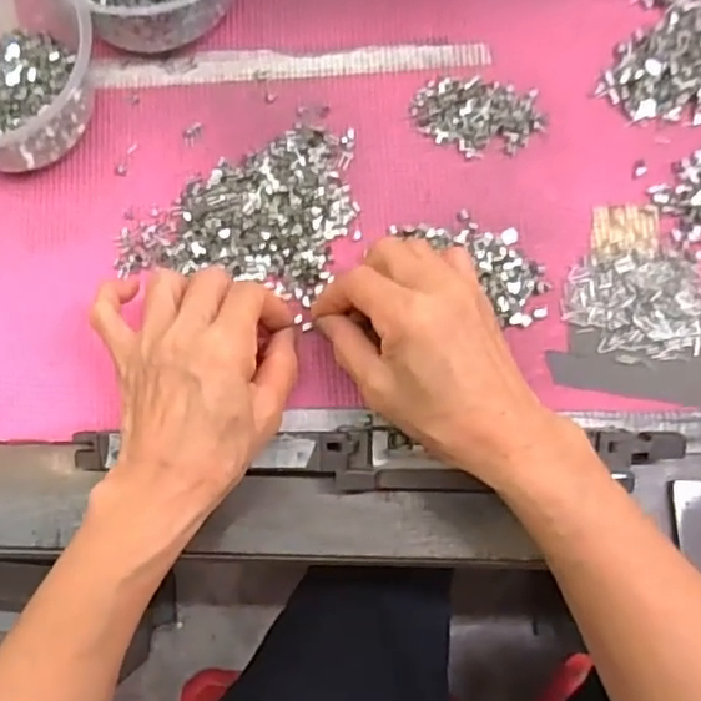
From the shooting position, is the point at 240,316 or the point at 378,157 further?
the point at 378,157

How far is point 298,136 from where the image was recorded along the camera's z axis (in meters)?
0.431

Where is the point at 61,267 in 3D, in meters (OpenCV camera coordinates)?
(-0.168, -0.048, 0.398)

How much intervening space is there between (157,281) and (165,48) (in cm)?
16.3

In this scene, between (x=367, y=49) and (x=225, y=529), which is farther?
(x=367, y=49)

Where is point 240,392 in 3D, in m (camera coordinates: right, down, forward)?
(-0.052, 0.020, 0.322)

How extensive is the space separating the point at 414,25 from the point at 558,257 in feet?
0.550

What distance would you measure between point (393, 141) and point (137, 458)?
241 mm

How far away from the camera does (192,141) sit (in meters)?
0.431

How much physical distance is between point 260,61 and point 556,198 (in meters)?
0.193

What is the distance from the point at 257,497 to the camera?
389 mm

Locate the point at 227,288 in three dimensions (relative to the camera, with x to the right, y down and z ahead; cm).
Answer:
(-6.3, -3.0, 35.5)

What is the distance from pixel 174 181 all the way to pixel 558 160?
0.721 feet

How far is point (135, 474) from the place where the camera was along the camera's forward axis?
1.024 ft

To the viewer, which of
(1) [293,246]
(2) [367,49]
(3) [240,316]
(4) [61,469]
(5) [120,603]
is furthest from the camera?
(2) [367,49]

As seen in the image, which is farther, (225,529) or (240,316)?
(225,529)

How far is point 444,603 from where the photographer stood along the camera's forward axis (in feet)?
1.973

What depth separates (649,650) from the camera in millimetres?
309

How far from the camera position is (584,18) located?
0.471 meters

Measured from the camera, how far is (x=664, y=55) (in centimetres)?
46.0

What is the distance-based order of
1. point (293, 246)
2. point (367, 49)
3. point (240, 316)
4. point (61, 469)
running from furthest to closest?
point (367, 49)
point (293, 246)
point (61, 469)
point (240, 316)

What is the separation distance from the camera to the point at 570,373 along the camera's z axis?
1.323ft

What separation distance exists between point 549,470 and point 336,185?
0.202 metres
